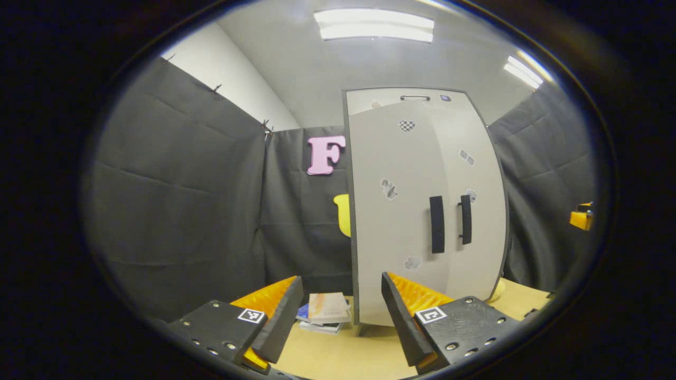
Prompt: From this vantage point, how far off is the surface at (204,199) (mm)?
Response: Estimated at 691 millimeters.

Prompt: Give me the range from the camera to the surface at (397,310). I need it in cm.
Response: I'd say 8.0 centimeters.

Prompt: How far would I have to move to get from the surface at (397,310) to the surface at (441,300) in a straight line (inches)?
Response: Roughly 1.3 inches.

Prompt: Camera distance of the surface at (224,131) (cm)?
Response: The surface at (224,131) sits about 85.9 centimeters away.

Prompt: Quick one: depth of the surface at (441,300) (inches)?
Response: The camera is 3.0 inches from the surface at (441,300).

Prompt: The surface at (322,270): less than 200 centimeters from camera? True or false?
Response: true

